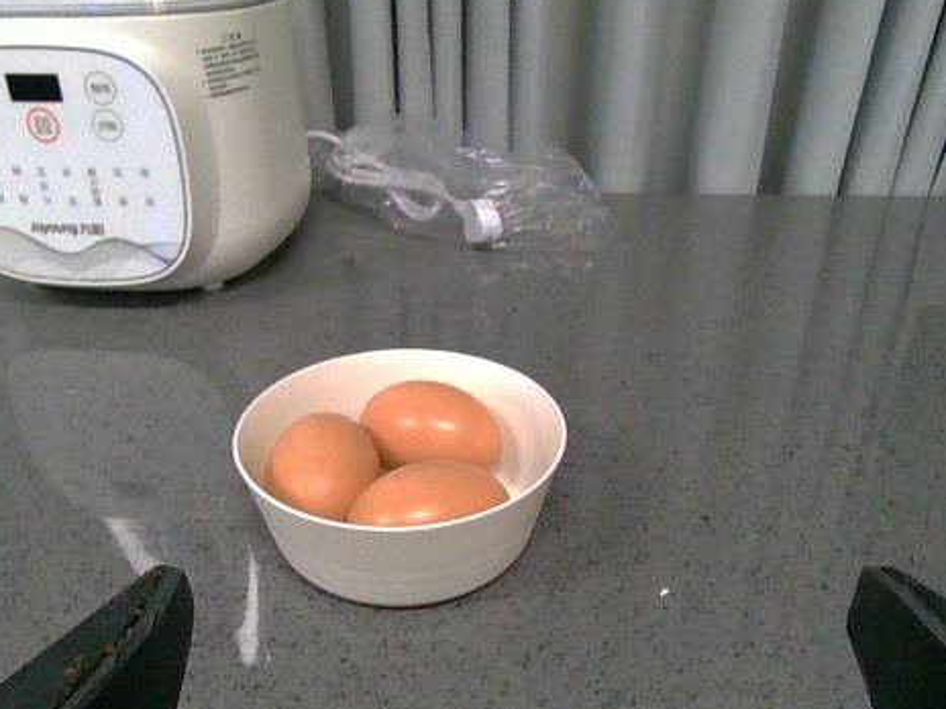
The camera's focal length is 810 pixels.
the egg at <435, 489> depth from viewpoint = 27 cm
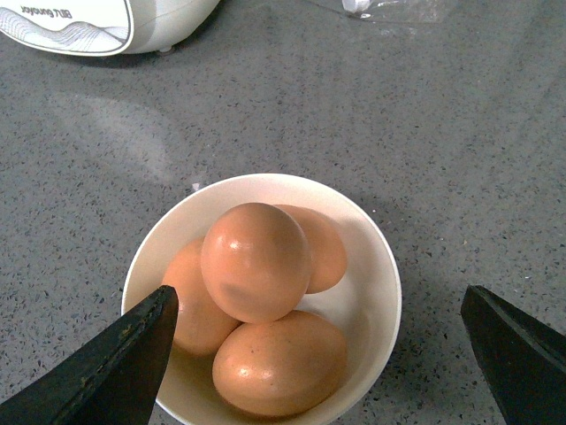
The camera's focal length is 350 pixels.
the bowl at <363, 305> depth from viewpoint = 17 cm
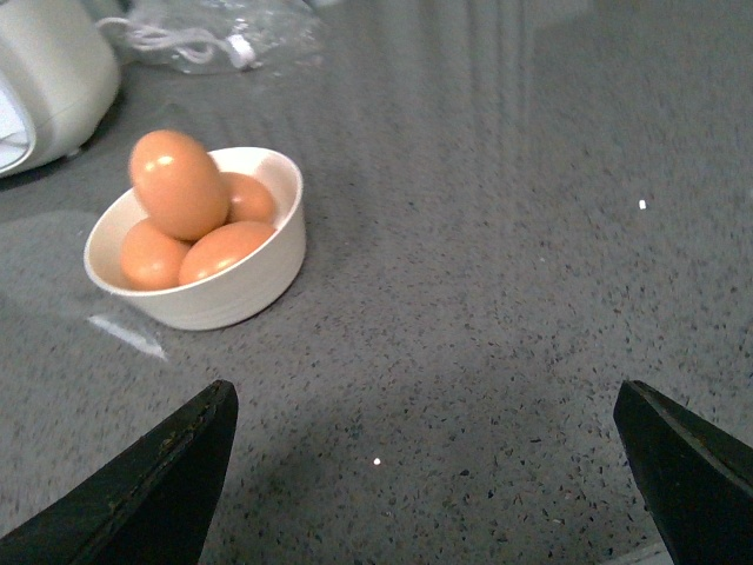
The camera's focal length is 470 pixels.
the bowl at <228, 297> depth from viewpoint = 23 cm
